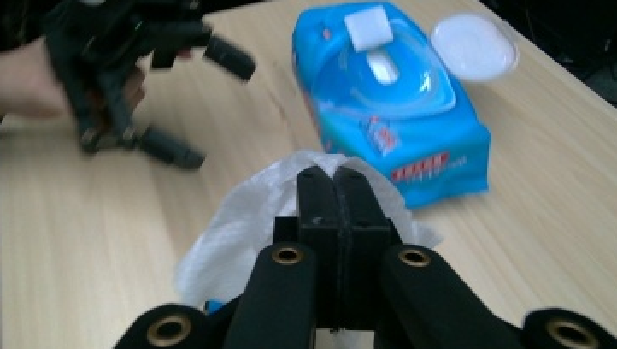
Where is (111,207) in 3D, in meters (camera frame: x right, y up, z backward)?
(-0.167, -0.028, -0.307)

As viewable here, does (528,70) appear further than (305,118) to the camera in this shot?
Yes

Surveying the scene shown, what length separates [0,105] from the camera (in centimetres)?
27.6

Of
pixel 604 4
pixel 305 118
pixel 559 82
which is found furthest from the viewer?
pixel 604 4

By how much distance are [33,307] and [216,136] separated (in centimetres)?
19.8

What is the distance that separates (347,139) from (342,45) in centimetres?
11.2

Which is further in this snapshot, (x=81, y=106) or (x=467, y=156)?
(x=467, y=156)

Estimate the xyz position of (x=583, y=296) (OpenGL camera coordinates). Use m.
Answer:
(0.210, -0.093, -0.293)

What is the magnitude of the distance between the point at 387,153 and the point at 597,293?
196 mm

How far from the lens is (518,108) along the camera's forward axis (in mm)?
403

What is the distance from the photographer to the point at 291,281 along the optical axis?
0.203ft

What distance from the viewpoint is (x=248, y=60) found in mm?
287

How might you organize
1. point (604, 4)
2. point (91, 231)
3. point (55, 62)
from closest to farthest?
point (55, 62) → point (91, 231) → point (604, 4)

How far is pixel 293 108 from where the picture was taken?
0.384 meters

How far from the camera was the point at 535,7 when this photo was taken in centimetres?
141.8

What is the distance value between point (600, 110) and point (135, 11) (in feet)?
1.525

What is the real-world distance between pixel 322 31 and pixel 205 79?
5.35 inches

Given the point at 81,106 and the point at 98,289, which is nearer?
the point at 81,106

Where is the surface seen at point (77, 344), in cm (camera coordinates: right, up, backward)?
(-15.9, -11.7, -24.9)

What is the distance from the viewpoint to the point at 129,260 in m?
0.283

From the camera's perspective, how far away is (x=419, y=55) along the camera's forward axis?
1.114 ft

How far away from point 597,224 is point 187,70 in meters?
0.422

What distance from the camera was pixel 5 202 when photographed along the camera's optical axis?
0.992ft
